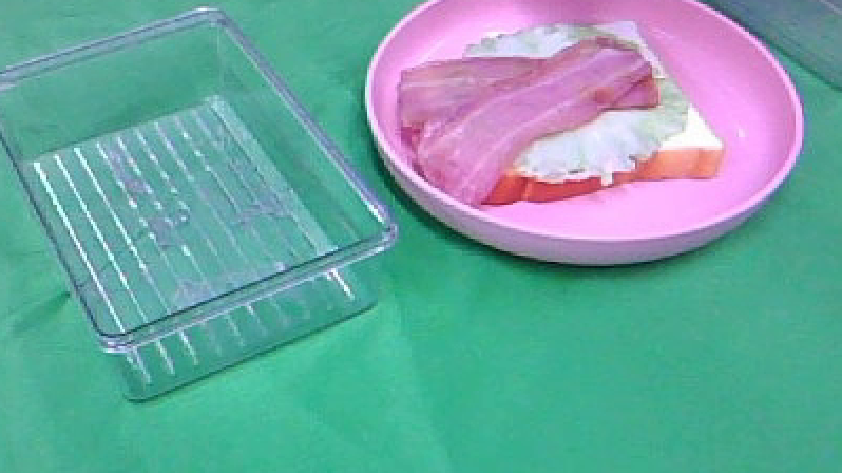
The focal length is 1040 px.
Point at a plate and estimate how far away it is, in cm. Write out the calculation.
Position in the image: (640, 220)
Endpoints: (368, 117), (802, 117)
Size in pixels = 802 - 368 = 434 px
True size ≈ 20.9 cm
Distance = focal length * true size / size in pixels = 1040 * 20.9 / 434 = 50.1 cm
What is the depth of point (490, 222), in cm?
46.7
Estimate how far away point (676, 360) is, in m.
0.45
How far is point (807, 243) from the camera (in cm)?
48.8
